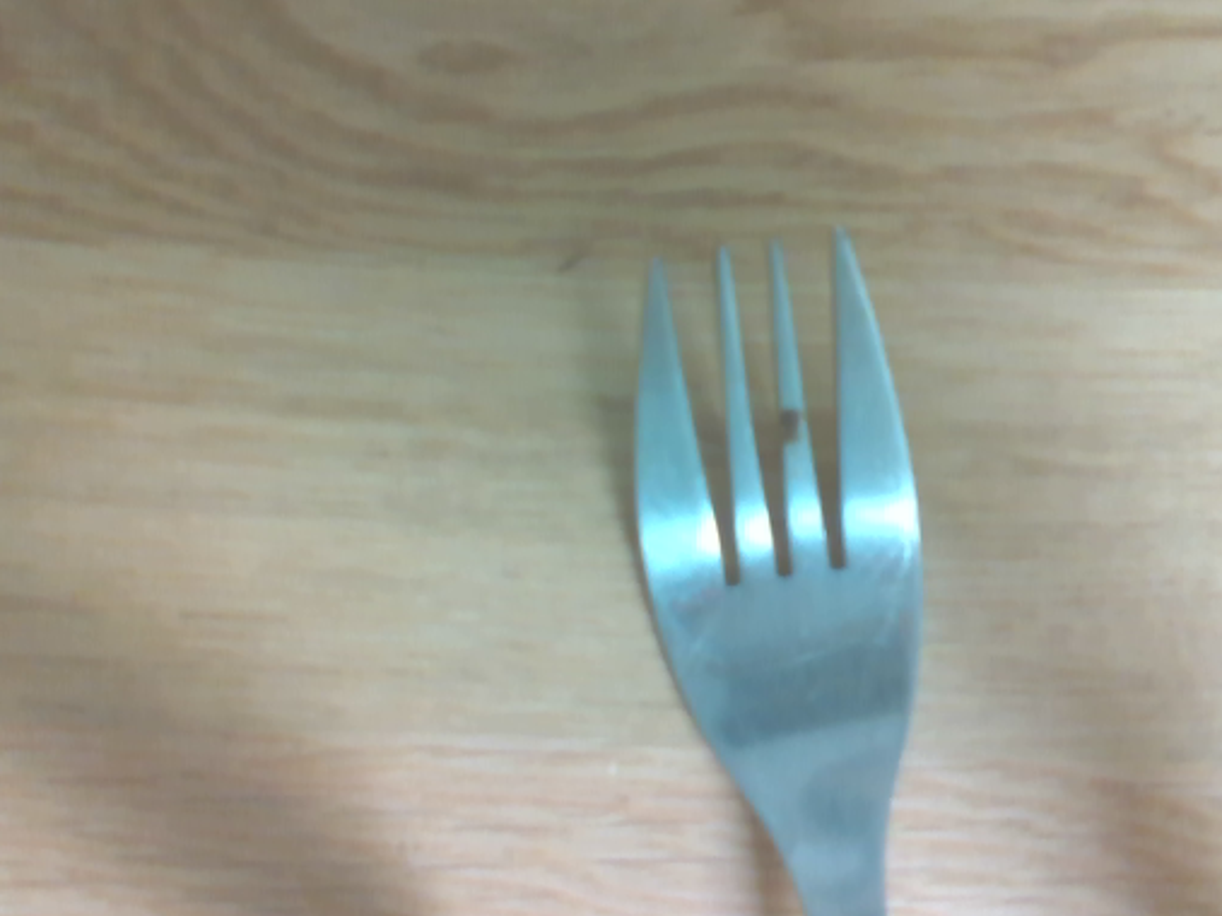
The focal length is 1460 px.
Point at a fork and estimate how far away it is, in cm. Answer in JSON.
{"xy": [794, 666], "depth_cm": 16.0}
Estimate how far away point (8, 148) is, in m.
0.165
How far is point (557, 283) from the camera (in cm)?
16.4
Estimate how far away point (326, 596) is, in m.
0.163
